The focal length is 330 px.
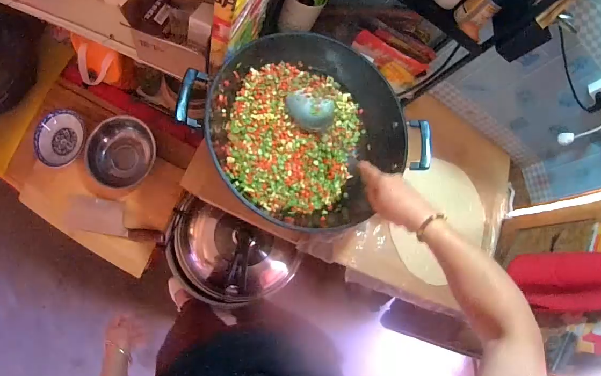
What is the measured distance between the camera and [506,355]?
0.260 m

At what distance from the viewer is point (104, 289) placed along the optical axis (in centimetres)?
112.5

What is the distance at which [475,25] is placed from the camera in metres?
0.492

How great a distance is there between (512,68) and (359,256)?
64.5 cm

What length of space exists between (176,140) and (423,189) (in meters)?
0.691

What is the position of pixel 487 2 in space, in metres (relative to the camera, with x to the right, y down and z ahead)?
(0.340, -0.318, 0.450)

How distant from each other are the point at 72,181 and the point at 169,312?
720 mm

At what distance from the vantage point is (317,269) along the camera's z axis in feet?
4.304

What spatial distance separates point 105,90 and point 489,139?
47.62 inches

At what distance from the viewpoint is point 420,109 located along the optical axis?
91.4 cm

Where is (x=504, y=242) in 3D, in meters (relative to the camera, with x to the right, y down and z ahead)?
(0.803, 0.221, 1.114)

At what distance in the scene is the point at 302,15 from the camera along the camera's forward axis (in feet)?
2.272

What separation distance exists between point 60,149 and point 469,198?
1.183 m

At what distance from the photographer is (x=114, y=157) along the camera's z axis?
2.610 feet

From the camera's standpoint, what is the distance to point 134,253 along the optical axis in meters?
0.782

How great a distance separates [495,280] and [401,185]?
0.649 feet

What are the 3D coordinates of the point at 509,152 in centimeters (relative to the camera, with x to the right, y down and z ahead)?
(72.4, -11.1, 97.2)

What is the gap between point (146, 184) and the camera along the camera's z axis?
838 millimetres
